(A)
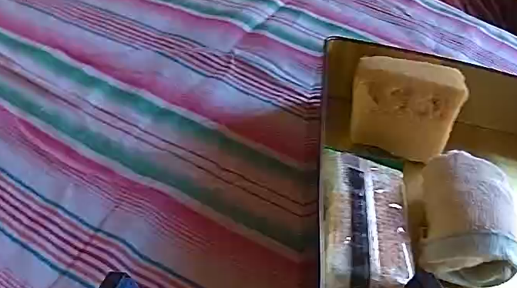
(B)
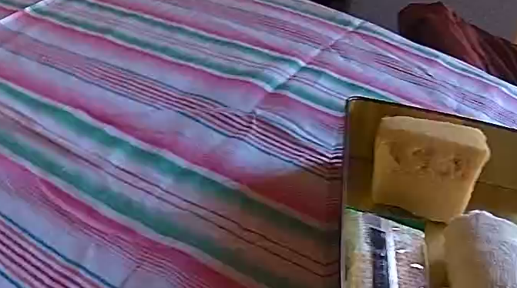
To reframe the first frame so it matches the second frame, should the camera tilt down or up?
up
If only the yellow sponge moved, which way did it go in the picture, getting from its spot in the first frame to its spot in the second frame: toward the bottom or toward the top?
toward the bottom
